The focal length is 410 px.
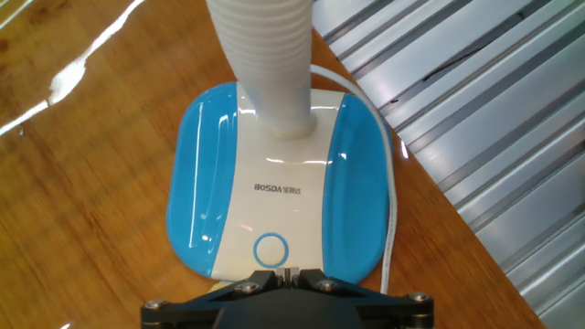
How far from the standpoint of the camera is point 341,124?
1.050 feet

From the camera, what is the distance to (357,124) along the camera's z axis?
0.322 m

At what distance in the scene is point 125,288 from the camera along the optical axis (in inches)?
13.30

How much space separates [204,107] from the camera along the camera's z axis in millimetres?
327

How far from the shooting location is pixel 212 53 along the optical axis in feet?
1.177

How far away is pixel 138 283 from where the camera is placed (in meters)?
0.338

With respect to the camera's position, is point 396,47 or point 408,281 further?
point 396,47

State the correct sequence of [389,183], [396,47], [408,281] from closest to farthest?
[389,183], [408,281], [396,47]

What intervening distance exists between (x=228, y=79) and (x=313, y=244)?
15.8cm

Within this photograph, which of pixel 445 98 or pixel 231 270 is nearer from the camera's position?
pixel 231 270

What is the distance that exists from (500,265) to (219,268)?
223mm

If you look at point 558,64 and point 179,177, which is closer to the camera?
point 179,177

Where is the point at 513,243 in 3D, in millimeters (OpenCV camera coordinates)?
(177, 67, 336)

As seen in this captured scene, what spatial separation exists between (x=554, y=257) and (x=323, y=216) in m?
0.193

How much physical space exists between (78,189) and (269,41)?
27.0 cm

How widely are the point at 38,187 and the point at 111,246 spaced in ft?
0.265

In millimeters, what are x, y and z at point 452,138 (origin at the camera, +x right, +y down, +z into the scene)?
(132, -19, 348)

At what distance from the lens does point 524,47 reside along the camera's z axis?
355mm

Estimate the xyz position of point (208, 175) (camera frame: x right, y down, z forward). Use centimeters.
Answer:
(-6.6, 1.2, 31.7)

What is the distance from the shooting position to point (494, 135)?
1.138 ft

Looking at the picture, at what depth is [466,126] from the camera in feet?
1.143

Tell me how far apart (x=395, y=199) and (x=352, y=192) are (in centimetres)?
3.2

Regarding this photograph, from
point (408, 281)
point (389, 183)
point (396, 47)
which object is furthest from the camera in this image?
point (396, 47)
